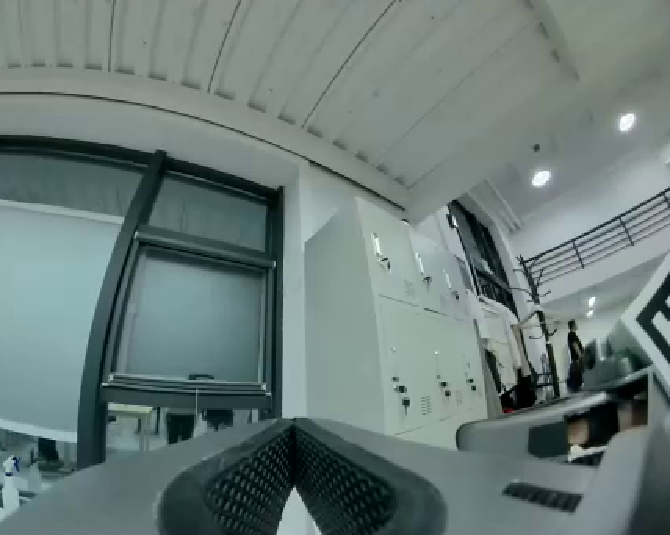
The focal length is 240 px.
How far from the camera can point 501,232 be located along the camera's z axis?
20.991 feet

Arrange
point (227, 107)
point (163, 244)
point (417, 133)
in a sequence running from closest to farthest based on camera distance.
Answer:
1. point (163, 244)
2. point (227, 107)
3. point (417, 133)

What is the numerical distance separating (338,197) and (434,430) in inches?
63.35

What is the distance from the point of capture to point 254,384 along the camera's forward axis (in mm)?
1062

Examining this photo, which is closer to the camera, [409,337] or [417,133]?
[409,337]

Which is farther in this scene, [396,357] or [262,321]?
[262,321]

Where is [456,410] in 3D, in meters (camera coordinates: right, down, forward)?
(0.532, 0.570, 0.847)

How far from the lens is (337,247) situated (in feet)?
3.320

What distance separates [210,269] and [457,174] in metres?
2.252

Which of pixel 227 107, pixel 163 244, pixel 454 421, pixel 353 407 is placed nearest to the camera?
pixel 353 407

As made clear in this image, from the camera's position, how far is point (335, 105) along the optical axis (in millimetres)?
1683

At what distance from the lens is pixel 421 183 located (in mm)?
2468

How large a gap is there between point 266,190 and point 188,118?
2.519ft

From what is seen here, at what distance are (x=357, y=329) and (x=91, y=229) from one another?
4.828 feet

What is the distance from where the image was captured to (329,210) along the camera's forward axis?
5.434ft

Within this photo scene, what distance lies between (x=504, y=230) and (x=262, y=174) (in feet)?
24.385

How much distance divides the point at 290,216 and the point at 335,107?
94.0cm

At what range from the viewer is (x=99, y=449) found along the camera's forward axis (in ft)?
1.624

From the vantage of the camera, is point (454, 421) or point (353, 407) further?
point (454, 421)

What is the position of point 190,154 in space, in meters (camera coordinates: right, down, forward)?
(-0.959, -0.832, 1.414)

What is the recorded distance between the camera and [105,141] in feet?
3.587

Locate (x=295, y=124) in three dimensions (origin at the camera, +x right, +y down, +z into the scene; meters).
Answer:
(-0.275, -1.134, 1.754)

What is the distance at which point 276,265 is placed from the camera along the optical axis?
146.5 centimetres
